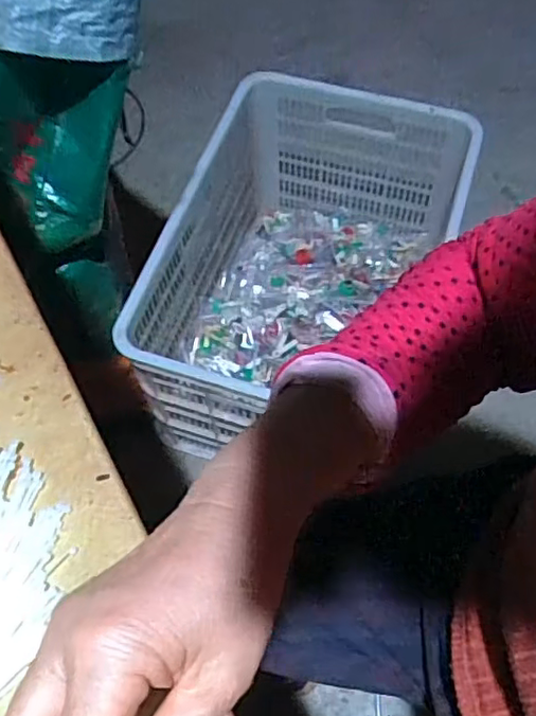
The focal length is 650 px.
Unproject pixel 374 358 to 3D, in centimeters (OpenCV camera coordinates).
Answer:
(5.0, 0.1, 30.9)

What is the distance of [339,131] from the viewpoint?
3.969 ft

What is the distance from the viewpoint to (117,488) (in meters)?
0.36

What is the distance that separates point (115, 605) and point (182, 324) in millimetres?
920

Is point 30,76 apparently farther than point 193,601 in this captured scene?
Yes

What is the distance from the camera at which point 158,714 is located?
210mm

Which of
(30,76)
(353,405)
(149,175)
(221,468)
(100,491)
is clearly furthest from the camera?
(149,175)

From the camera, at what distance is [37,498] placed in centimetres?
36.2

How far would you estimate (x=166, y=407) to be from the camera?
39.83 inches

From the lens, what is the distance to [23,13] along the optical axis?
2.021ft

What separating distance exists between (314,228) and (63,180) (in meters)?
0.64

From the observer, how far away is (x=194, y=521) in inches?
9.23

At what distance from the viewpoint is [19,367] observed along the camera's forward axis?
40.7cm

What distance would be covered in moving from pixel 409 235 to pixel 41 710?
1.21 meters

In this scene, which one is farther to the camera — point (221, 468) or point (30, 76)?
point (30, 76)

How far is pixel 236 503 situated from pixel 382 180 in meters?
1.13

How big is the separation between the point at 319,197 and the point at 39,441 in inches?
41.66

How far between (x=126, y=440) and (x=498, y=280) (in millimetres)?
852

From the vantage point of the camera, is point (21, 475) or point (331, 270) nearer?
point (21, 475)

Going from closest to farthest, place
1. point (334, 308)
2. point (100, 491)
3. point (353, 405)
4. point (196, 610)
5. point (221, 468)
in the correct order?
point (196, 610) → point (221, 468) → point (353, 405) → point (100, 491) → point (334, 308)

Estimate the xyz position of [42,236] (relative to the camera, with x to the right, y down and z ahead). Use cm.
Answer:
(-26.3, -13.9, 77.9)

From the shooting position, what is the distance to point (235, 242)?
1.30m

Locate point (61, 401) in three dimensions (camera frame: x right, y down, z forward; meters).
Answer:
(-0.124, 0.027, 0.391)
